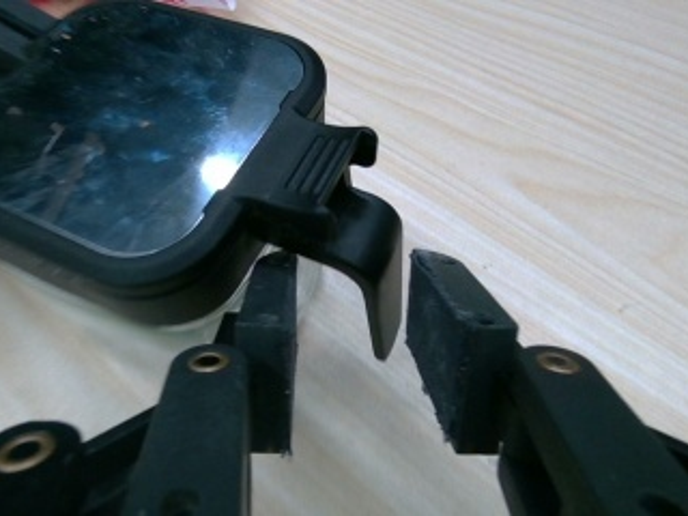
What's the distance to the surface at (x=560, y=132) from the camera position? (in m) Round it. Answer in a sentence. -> The surface at (x=560, y=132) is at a depth of 0.22 m.
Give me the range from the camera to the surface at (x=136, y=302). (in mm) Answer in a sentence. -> From the viewpoint of this photo, the surface at (x=136, y=302) is 86 mm away.
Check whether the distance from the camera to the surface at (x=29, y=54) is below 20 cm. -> yes
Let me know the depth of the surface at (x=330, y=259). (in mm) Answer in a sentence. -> In camera coordinates, the surface at (x=330, y=259) has a depth of 82 mm.
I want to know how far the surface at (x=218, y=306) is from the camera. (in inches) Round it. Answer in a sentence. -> In this image, the depth of the surface at (x=218, y=306) is roughly 3 in.
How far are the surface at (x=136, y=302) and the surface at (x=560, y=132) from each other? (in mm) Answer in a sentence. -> The Euclidean distance from the surface at (x=136, y=302) to the surface at (x=560, y=132) measures 202 mm.
